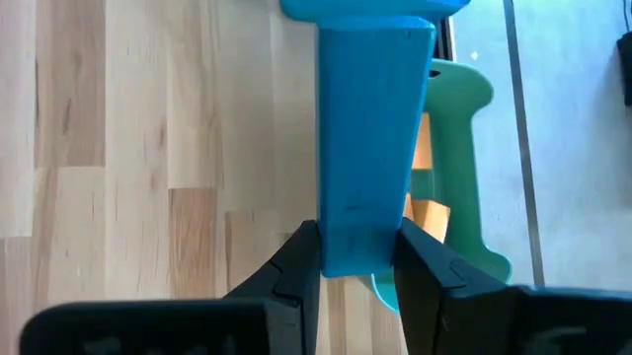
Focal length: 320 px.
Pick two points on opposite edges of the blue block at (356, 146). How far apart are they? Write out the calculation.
True size ≈ 2.4 cm
Edges: (319, 146), (414, 146)
Size in pixels = 414 - 319 = 95 px
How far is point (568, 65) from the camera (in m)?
1.744
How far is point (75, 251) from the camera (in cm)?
23.4
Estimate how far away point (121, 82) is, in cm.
25.6
